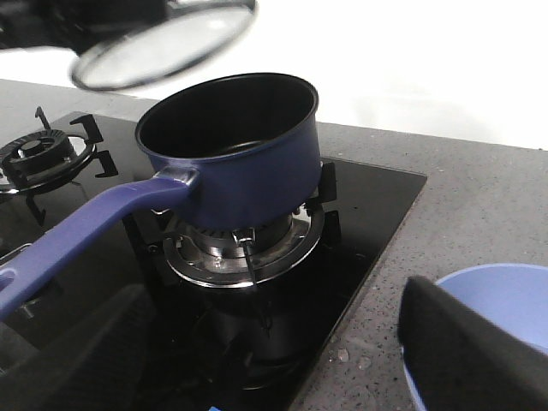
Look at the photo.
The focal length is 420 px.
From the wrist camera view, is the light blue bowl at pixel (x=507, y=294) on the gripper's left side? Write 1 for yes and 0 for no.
0

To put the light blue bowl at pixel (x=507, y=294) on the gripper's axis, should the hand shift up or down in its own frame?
down

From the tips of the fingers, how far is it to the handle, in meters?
around 0.177 meters

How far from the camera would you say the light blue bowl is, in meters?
around 0.295 meters

